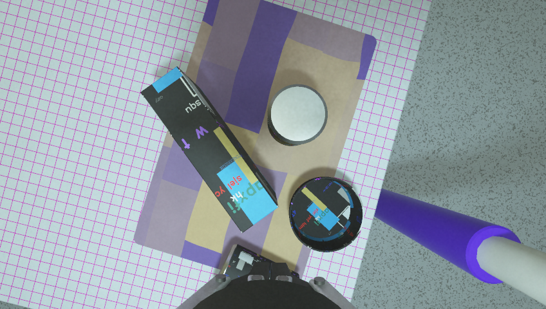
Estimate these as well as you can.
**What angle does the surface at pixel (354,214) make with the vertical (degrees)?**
8

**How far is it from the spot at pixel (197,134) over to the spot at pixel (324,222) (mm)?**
247

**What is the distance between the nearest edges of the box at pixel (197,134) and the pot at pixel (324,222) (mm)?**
22

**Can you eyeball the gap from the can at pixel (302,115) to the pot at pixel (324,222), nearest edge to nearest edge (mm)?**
52

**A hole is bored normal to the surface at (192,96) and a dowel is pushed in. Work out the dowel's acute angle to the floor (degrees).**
89

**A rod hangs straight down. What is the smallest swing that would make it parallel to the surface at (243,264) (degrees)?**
47

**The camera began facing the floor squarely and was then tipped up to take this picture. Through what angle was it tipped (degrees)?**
1

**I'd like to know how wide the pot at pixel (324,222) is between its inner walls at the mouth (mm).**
101

